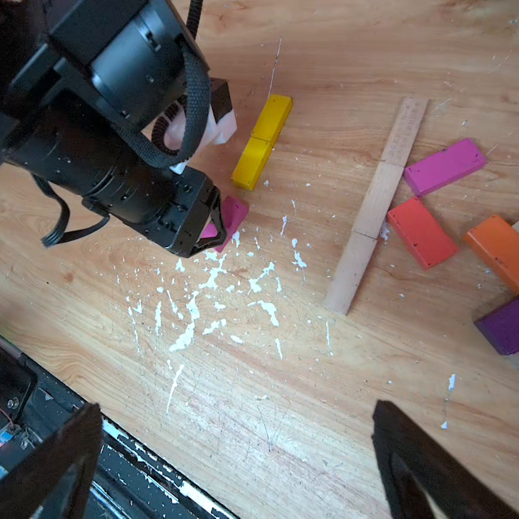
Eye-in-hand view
Cropping in from just one edge, from which edge, top or bottom, would the red block @ x=429, y=244 survive longer than the gripped yellow block @ x=279, y=103?
top

From the camera, which is not to the right of the other, the gripped yellow block @ x=279, y=103 or the magenta block @ x=461, y=159?
the gripped yellow block

Splitting the photo down the middle, which half would be wrong to throw away if the red block @ x=429, y=244 is needed, right or left?
right

If the arm on the image's left takes whichever of the two is further left, which does it take, the red block @ x=429, y=244 or the gripped yellow block @ x=279, y=103?
the gripped yellow block

